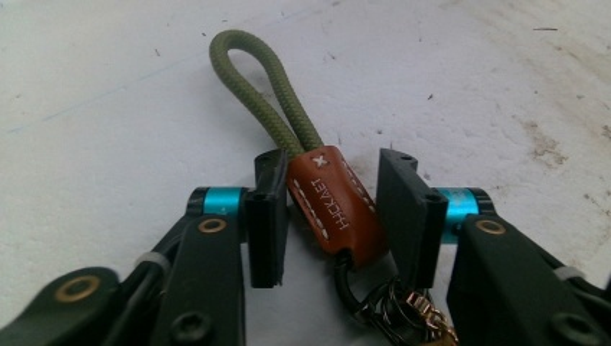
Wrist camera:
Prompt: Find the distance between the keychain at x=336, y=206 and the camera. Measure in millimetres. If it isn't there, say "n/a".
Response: Approximately 88 millimetres.

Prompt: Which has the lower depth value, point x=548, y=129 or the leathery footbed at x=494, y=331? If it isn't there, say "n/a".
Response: n/a

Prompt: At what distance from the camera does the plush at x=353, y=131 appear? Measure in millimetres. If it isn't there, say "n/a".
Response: n/a

